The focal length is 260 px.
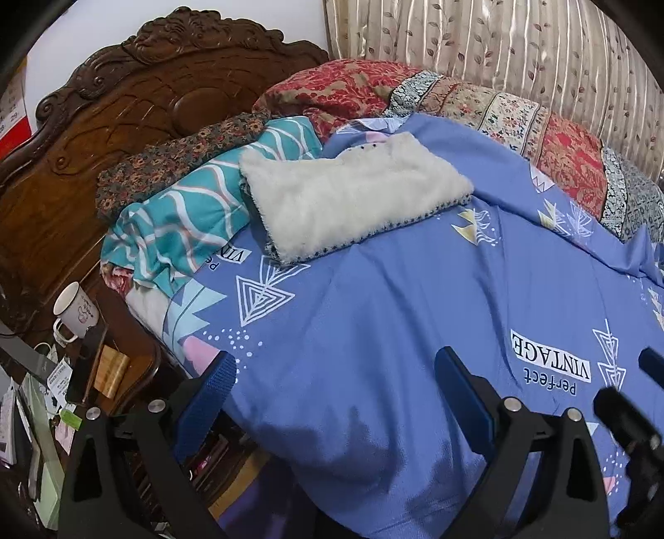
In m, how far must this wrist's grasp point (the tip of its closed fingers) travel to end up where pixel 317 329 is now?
0.18

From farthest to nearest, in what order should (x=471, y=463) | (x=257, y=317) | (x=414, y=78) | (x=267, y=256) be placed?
(x=414, y=78), (x=267, y=256), (x=257, y=317), (x=471, y=463)

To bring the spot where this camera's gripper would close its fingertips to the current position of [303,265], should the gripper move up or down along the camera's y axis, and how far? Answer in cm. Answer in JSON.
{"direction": "up", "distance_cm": 6.1}

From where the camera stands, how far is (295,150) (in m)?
0.56

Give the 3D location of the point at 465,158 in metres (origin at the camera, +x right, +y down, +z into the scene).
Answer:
(0.323, -0.301, 0.510)

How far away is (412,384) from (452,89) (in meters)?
0.77

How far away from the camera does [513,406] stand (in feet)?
0.20

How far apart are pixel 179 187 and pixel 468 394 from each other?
1.571 feet

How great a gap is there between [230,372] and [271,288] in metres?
0.26

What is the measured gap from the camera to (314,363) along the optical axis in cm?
27.8

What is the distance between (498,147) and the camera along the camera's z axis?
47.3cm

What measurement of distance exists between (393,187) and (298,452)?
43.9 centimetres

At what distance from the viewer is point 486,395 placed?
0.238 ft

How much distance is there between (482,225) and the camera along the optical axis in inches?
16.38

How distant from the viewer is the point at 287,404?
251 mm

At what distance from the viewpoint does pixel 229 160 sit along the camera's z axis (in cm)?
43.0

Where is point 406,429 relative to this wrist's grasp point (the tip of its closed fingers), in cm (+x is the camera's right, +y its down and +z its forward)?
(7.1, 10.6, 7.7)

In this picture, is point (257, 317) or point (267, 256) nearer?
point (257, 317)

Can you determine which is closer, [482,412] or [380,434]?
[482,412]

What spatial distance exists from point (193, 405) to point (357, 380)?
0.21m

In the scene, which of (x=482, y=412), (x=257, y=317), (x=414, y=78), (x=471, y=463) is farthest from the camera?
(x=414, y=78)

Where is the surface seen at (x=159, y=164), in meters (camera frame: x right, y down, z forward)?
(-0.401, -0.271, 0.443)

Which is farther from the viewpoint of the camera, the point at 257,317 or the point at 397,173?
the point at 397,173

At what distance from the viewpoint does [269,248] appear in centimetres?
37.3

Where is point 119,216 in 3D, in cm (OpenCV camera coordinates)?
(-47.2, -14.5, 40.4)

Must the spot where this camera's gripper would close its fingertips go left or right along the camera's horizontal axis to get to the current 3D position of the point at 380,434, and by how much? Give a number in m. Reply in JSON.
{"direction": "right", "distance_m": 0.046}

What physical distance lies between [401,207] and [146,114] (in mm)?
726
